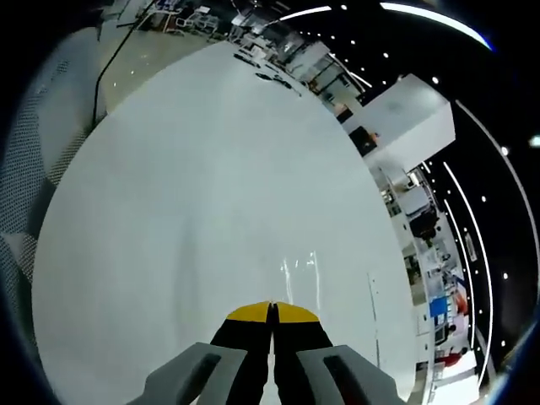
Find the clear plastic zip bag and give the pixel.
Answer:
(299,273)

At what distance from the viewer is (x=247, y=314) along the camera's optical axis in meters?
0.085

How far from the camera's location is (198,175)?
0.673 feet

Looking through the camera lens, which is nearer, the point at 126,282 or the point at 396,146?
the point at 126,282

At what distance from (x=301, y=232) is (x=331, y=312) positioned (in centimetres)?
14.0

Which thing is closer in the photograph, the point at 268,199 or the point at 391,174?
the point at 268,199

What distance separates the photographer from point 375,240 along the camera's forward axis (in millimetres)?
509

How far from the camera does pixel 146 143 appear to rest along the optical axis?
172 mm

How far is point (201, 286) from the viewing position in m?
0.152

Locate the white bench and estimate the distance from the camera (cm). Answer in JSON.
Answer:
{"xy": [194, 194], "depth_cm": 19.1}

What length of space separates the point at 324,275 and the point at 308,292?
5.2 centimetres

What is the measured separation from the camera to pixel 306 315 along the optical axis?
84 millimetres

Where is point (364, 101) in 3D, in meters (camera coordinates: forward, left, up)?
(2.468, -1.726, 2.141)

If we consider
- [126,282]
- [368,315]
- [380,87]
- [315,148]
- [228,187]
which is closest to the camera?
[126,282]

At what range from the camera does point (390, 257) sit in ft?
1.856

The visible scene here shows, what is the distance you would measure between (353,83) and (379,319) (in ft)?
21.131

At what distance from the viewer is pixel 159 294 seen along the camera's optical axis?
123 millimetres

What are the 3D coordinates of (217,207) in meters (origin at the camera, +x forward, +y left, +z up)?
(0.204, 0.063, 0.011)

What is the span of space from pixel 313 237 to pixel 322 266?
5.1cm
